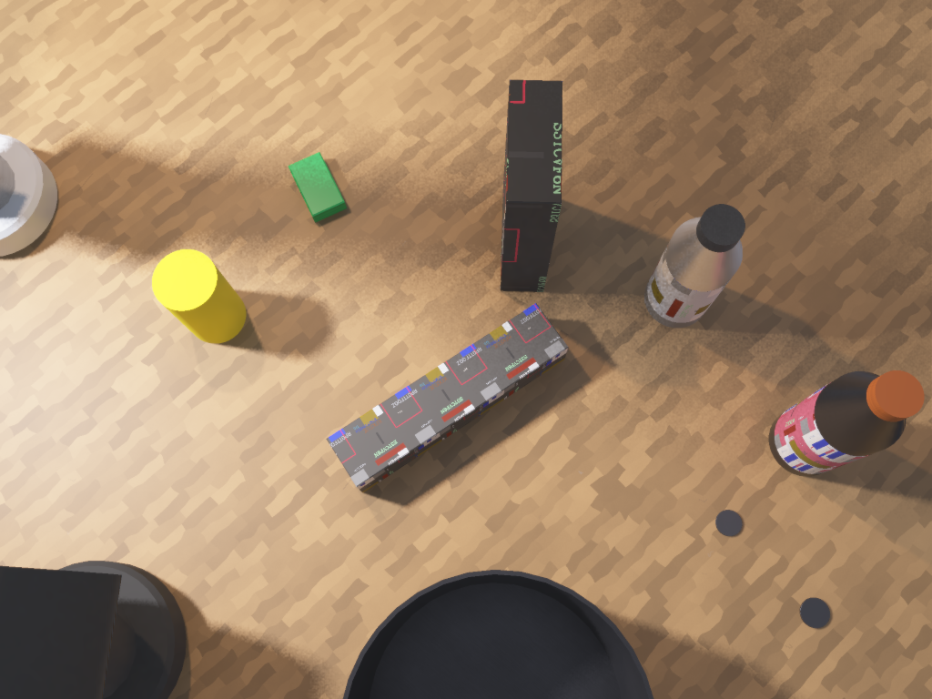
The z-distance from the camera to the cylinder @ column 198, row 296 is 67.6 centimetres.
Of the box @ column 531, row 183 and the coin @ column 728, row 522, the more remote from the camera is the coin.
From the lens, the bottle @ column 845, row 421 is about 59.8 centimetres away.
